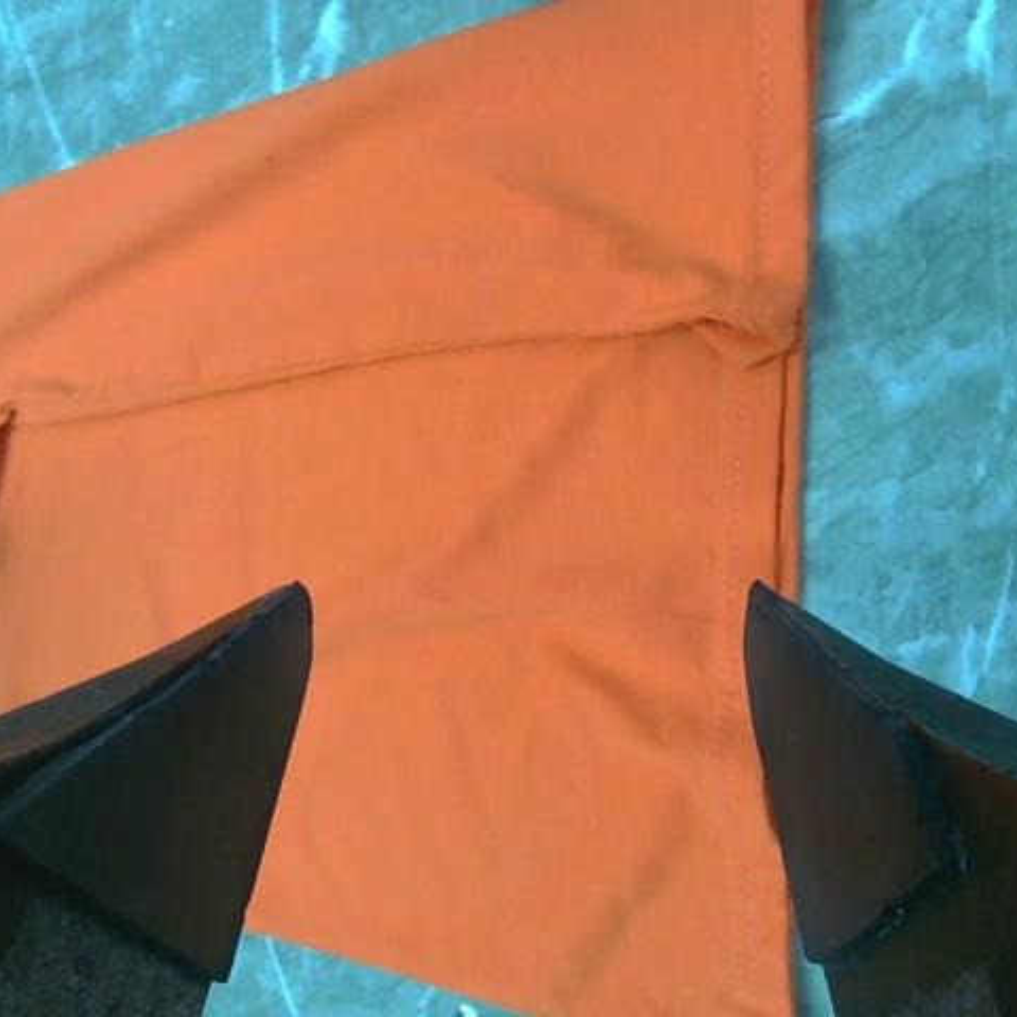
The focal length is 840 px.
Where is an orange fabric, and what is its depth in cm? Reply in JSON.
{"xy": [424, 337], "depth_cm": 29.0}
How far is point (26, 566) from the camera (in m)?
0.400
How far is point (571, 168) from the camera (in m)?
0.262
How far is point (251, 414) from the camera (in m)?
0.327
